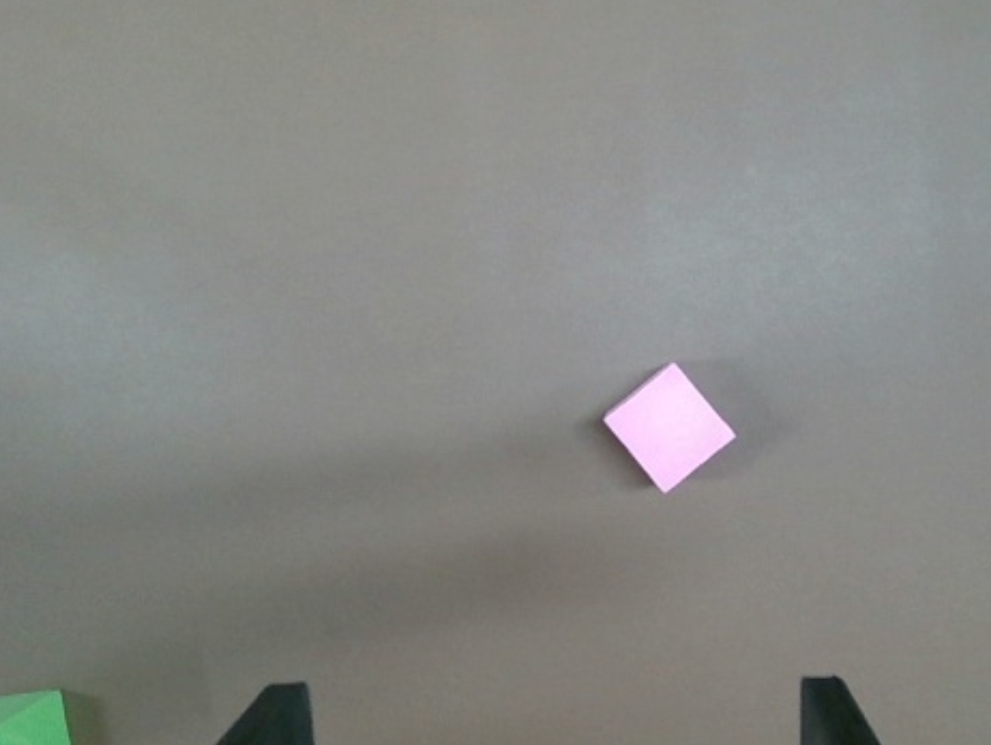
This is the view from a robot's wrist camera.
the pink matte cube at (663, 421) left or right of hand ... right
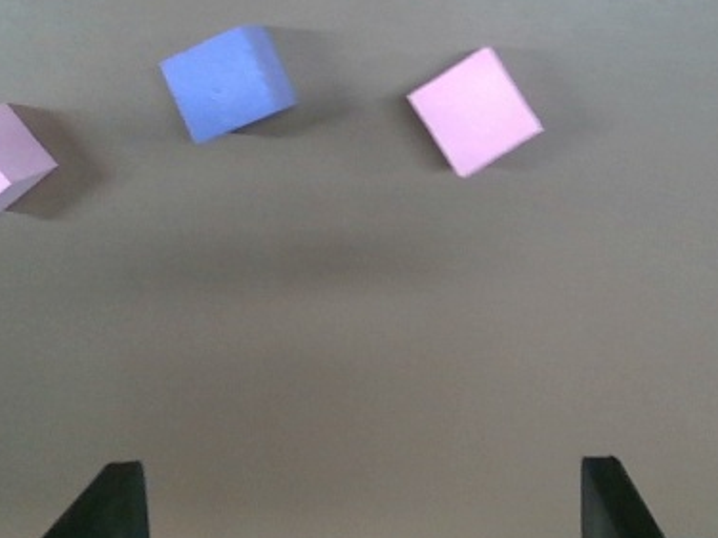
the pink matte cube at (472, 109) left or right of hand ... right
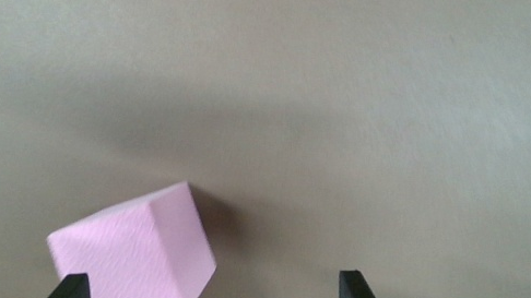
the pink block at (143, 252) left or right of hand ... left
